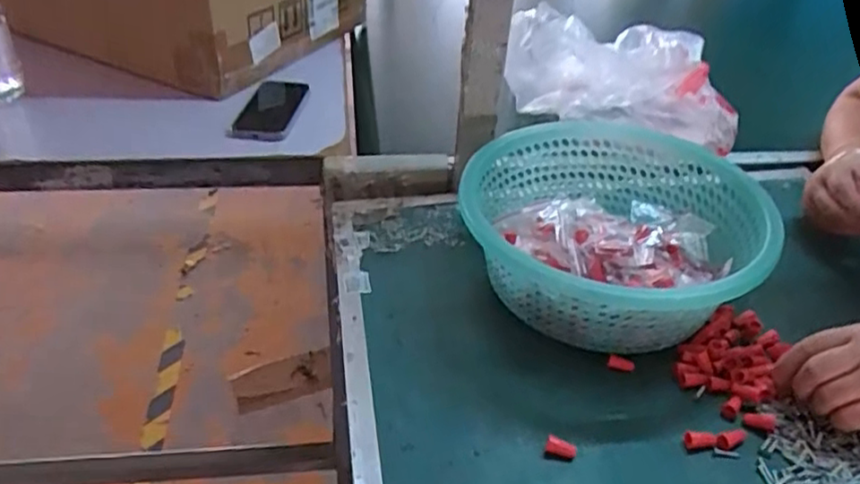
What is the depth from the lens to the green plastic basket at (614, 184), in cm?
65.2
